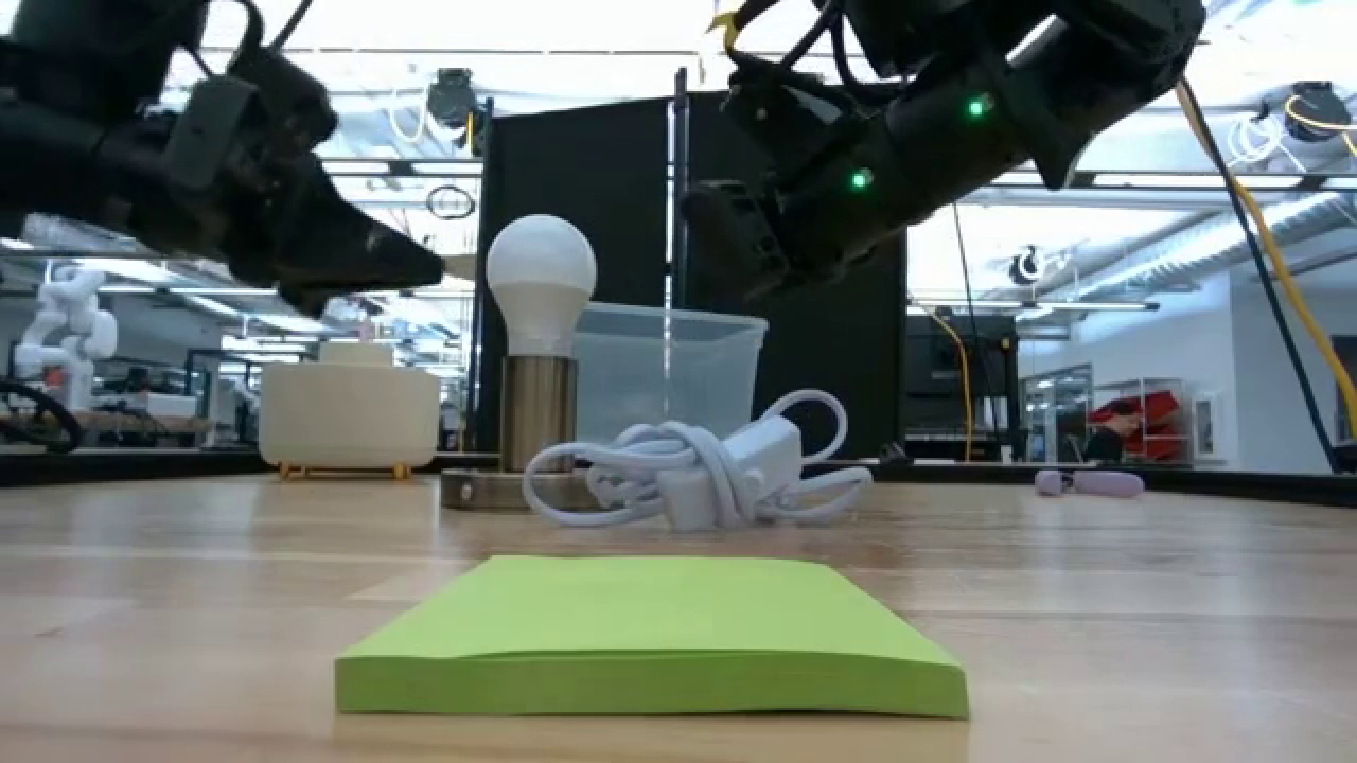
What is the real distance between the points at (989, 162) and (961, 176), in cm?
1.3
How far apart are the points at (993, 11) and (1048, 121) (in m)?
0.069
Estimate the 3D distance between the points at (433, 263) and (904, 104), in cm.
24.7
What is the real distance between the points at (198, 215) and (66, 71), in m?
0.137
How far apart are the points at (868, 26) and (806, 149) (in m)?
0.059
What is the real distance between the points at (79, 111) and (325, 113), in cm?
10.7
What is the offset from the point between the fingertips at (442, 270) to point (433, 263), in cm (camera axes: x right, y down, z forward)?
-0.1, -0.2, -1.0
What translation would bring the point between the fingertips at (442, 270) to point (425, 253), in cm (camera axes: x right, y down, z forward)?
-0.5, -0.7, -1.2
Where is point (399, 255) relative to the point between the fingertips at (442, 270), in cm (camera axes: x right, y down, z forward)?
-1.6, -0.5, -1.8
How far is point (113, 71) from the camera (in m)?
0.333
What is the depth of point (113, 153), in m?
0.319
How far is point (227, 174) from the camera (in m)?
0.271
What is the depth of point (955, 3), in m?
0.294
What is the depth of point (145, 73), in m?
0.338
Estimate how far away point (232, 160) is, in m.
0.271
